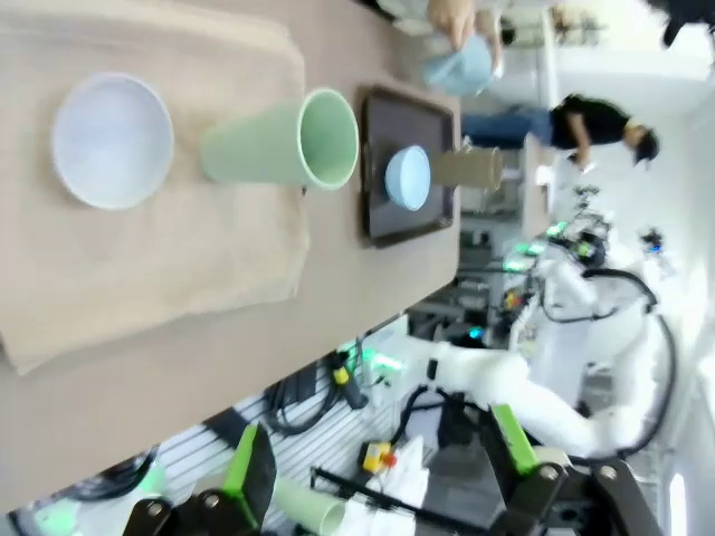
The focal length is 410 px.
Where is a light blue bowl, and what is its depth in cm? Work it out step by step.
Location: (408, 175)
Edge pixels: (408, 147), (408, 209)
Size in pixels = 209 - 147 = 62 px
Actual size ≈ 11.1 cm
Depth = focal length * actual size / size in pixels = 410 * 11.1 / 62 = 73.4 cm
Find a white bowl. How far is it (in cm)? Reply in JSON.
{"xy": [113, 133], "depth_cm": 31.6}
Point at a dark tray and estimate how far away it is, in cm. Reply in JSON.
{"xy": [398, 122], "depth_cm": 74.1}
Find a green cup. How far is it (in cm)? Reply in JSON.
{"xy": [264, 145], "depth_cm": 33.4}
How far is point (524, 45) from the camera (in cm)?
281.6
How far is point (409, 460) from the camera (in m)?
1.26
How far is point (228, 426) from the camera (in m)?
0.68
